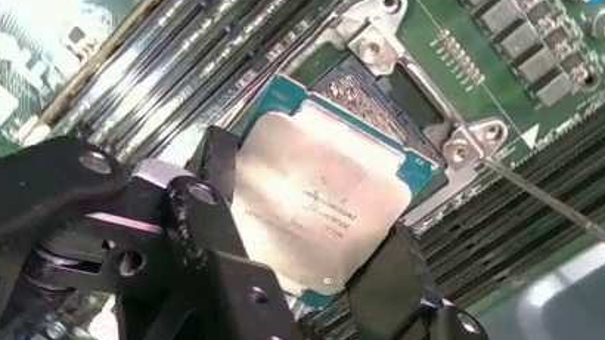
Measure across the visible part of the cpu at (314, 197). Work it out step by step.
True size ≈ 4.3 cm
Endpoints: (238, 150), (383, 239)
Size in pixels = √((383 − 238)² + (239 − 150)²) = 170 px
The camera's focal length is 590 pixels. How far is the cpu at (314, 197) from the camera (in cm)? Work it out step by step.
Distance = focal length × true size / size in pixels = 590 × 4.3 / 170 = 14.9 cm
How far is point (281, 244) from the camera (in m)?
0.149
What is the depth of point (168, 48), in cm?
18.4
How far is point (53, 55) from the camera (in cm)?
18.8
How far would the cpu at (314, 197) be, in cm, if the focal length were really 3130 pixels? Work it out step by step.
Distance = focal length × true size / size in pixels = 3130 × 4.3 / 170 = 79.2 cm
